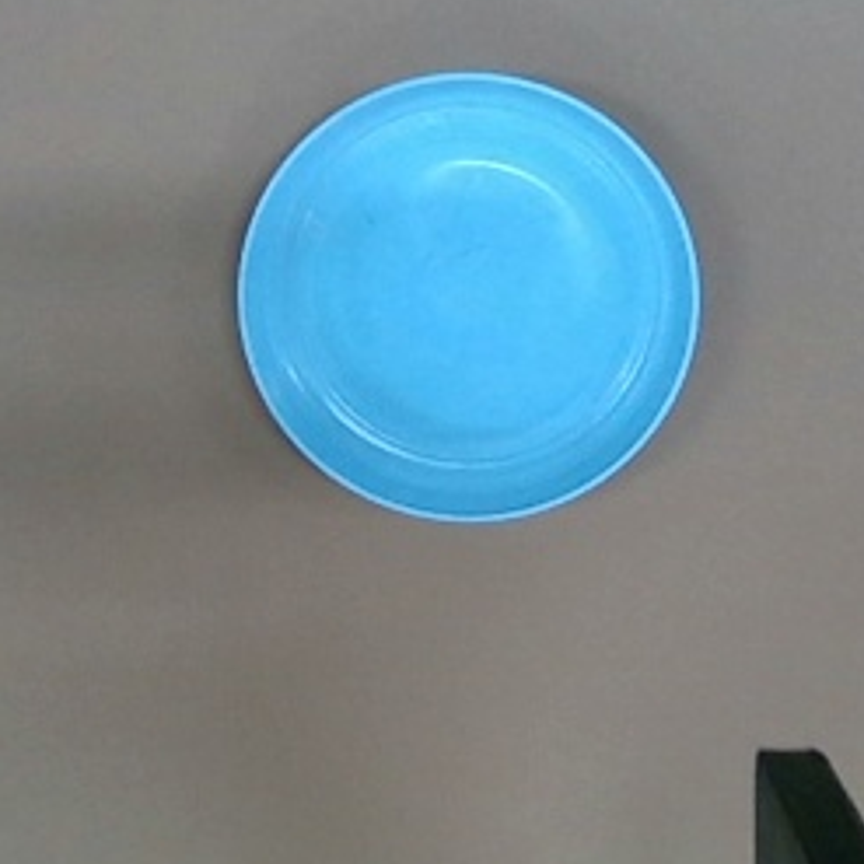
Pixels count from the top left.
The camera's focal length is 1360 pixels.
Edge to edge, the blue plate at 473,281 spans 7.8 inches.
